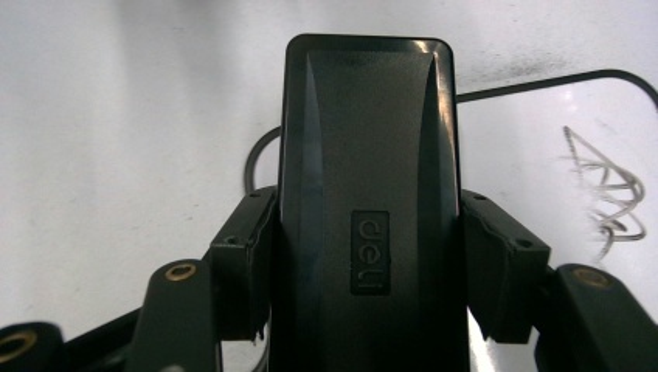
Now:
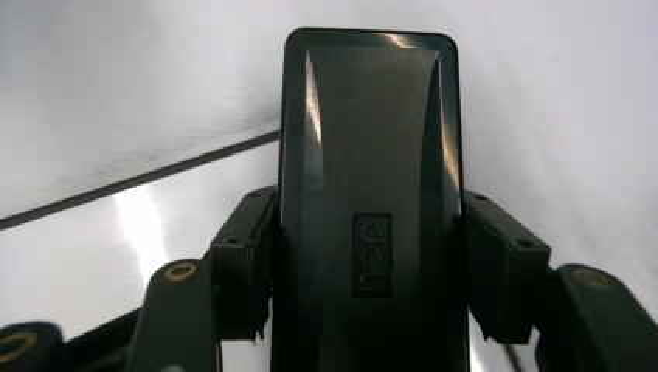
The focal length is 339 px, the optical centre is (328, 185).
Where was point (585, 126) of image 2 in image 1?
out of view
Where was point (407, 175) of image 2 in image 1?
moved
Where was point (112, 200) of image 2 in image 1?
hidden
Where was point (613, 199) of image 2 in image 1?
out of view
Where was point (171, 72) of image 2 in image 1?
[432, 24]
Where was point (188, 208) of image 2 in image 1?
hidden
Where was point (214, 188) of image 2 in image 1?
[474, 124]
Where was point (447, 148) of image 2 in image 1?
moved
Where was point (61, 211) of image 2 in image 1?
hidden
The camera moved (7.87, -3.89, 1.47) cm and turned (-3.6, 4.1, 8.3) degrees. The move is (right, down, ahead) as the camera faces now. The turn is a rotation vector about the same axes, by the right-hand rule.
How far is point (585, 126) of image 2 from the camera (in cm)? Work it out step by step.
In image 1: out of view, so can't triangulate
Estimated depth ~ 13.4 cm
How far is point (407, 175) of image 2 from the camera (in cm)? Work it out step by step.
In image 1: it moved, so can't triangulate
Estimated depth ~ 7.9 cm
